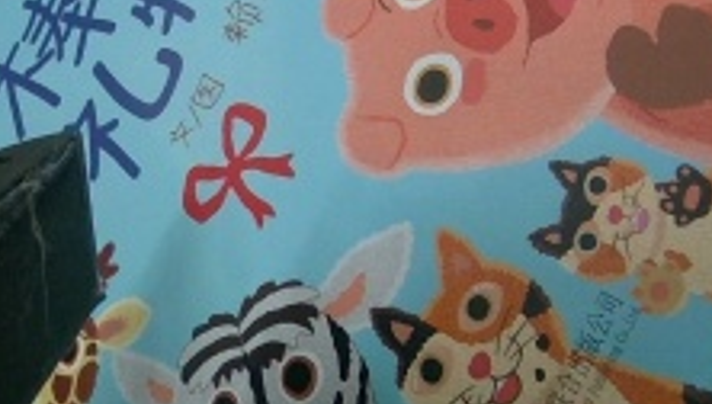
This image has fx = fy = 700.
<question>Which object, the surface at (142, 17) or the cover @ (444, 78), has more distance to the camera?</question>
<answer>I think the surface at (142, 17).</answer>
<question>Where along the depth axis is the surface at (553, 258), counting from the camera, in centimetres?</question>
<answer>It's roughly 8.0 cm from the lens.</answer>
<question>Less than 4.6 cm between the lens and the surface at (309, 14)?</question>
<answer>nope</answer>
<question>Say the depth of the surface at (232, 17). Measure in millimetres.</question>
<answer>I'd estimate 112 mm.</answer>
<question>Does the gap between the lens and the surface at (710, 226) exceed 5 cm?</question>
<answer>yep</answer>
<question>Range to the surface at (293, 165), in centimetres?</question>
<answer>Somewhere near 9.9 cm.</answer>
